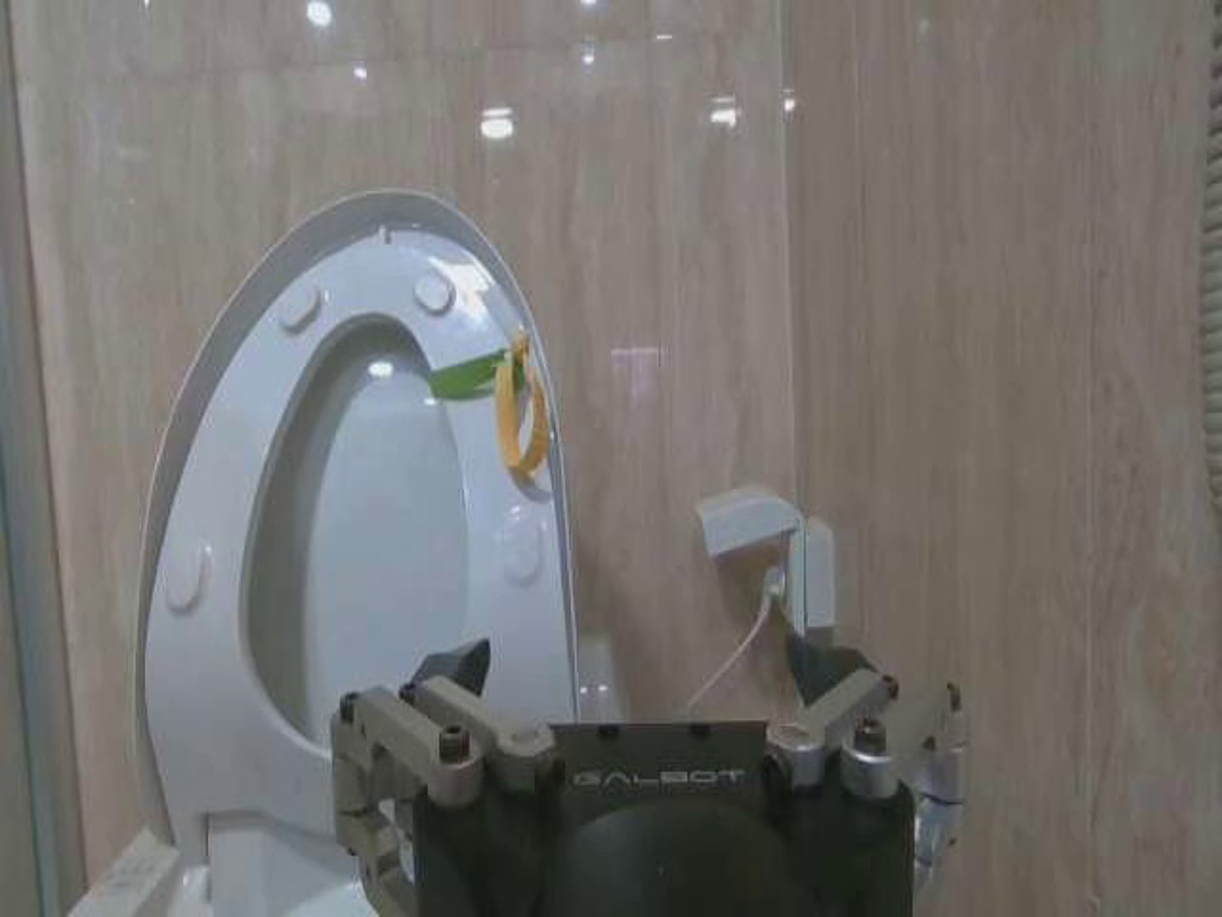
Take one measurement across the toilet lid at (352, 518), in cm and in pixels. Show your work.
True size ≈ 36.2 cm
Opposite edges: (146, 528), (563, 508)
Apparent size = √((563 − 146)² + (528 − 508)²) = 417 px
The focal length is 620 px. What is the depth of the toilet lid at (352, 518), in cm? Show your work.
Distance = focal length × true size / apparent size = 620 × 36.2 / 417 = 53.8 cm
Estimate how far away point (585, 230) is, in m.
0.841
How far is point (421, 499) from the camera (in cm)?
58.6
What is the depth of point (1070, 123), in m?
0.339
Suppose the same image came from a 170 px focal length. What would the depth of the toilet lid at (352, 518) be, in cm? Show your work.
Distance = focal length × true size / apparent size = 170 × 36.2 / 417 = 14.8 cm
